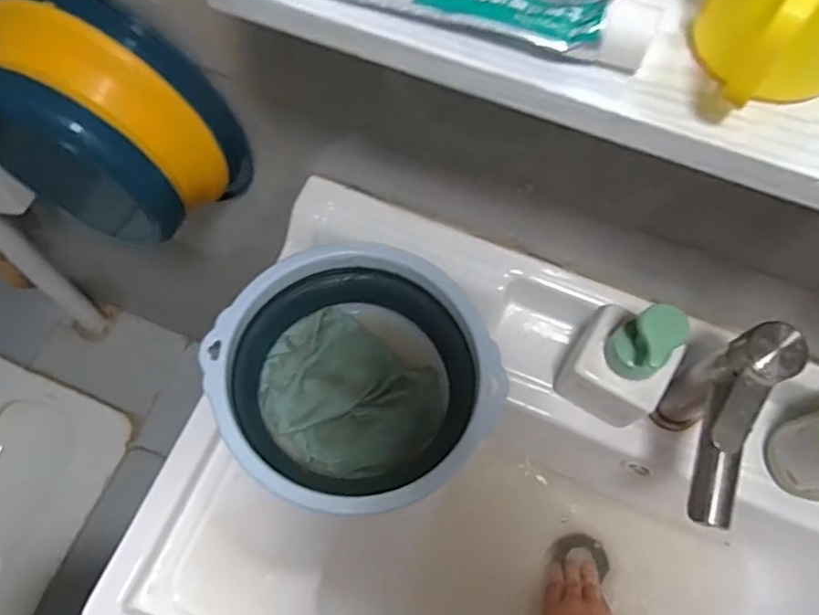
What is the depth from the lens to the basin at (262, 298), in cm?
55.7
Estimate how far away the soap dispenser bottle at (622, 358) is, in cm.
53.5
